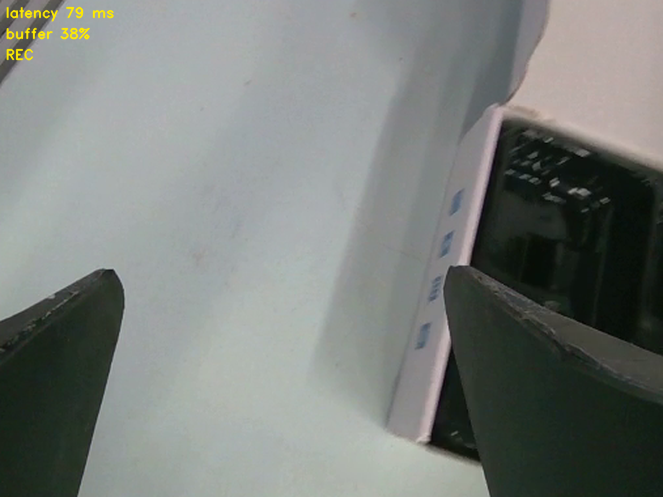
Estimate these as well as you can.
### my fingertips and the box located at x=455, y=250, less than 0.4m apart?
yes

